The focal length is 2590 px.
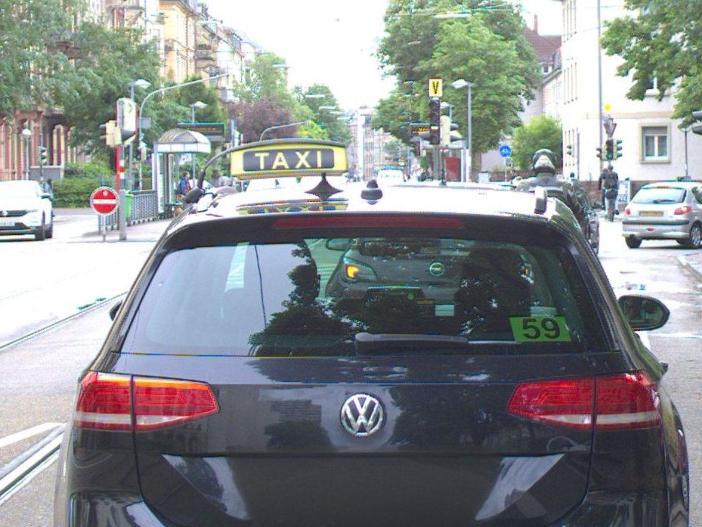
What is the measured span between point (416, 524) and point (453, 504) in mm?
106

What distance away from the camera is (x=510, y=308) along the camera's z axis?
653cm

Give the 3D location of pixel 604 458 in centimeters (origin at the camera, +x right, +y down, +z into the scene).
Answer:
(63, 48, 647)

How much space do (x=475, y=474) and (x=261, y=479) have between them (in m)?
0.54

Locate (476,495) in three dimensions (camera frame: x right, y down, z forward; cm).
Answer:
(30, 56, 626)

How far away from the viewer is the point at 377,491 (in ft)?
21.2

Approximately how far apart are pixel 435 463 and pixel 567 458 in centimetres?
34

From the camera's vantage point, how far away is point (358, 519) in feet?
21.4

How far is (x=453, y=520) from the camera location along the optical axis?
21.3 feet

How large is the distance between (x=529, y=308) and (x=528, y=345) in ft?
0.32

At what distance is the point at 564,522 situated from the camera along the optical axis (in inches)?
253

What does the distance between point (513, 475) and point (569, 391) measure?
0.25 m

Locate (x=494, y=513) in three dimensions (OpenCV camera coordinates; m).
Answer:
(0.36, 0.62, 6.47)

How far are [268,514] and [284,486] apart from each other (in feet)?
1.29

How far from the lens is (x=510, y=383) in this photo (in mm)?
6485

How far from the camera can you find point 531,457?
6352 millimetres

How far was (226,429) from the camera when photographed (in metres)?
6.39

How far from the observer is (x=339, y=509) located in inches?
251
